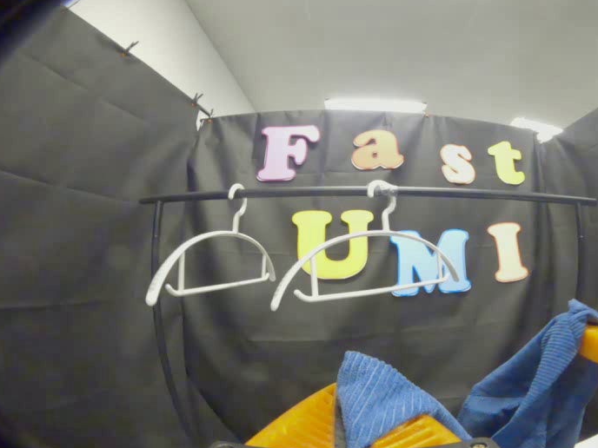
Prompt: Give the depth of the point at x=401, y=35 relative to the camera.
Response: approx. 1629 millimeters

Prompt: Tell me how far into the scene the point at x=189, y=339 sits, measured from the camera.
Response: approx. 1026 millimeters

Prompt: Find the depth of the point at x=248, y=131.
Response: approx. 1411 millimeters

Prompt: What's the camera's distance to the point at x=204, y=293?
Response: approx. 1081 millimeters

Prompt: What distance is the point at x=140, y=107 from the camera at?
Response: approx. 1028 millimeters

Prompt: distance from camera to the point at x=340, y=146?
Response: approx. 1275 millimeters

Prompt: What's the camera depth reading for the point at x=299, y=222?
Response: approx. 1188 millimeters

